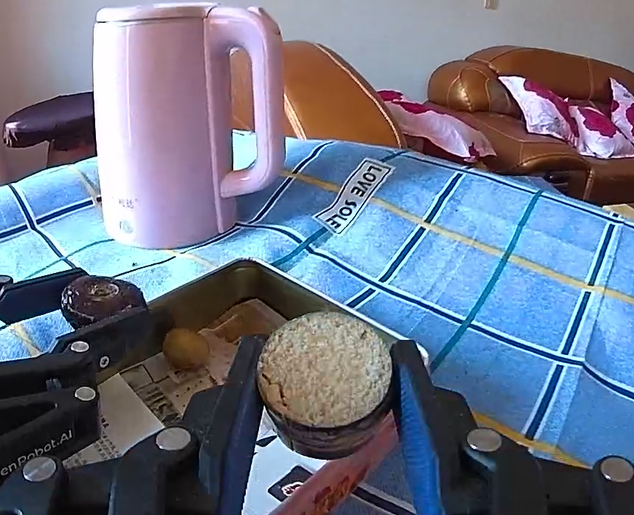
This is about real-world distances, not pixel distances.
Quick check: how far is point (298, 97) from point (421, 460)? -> 114.2 cm
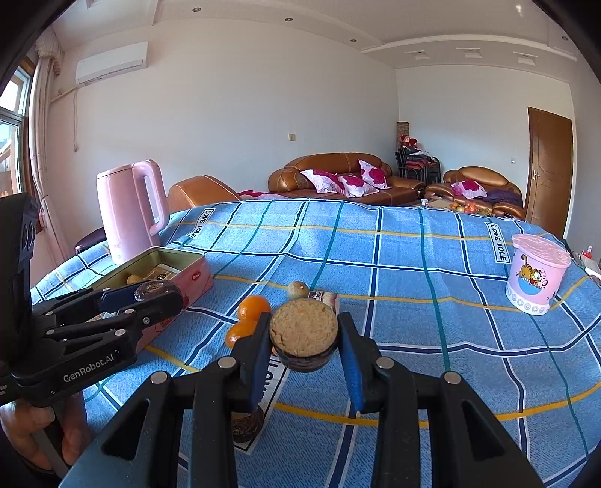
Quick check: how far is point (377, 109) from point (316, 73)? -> 138.9 cm
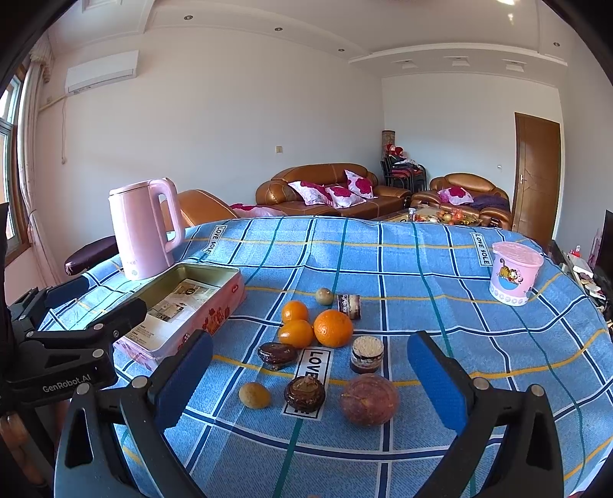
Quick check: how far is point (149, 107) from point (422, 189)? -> 416.8 cm
